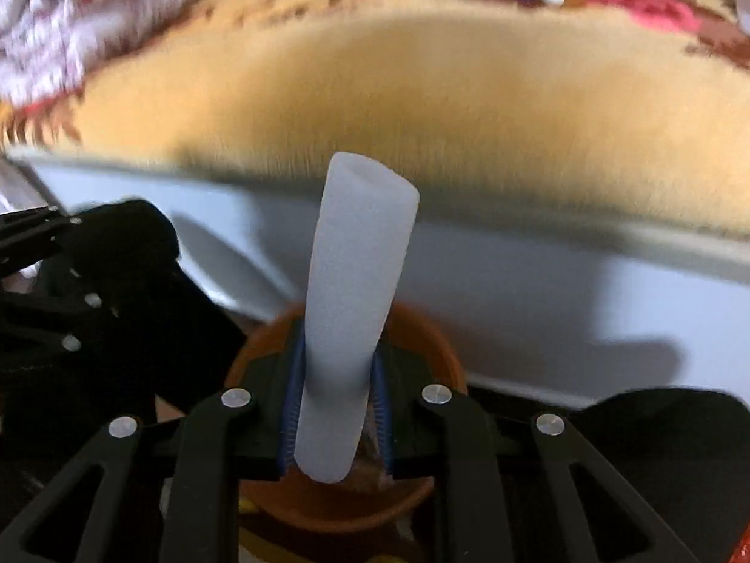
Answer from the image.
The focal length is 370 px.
Question: how far is it the white tube near (356, 295) to the bed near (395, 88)
Roughly is fine.
Answer: I get 130 millimeters.

Question: teleop here, will the white tube fit between the pads at 9.3 millimeters open? Answer yes or no.
Answer: no

Question: Who is nearer to the camera, the bed or the white tube?
Answer: The white tube is closest.

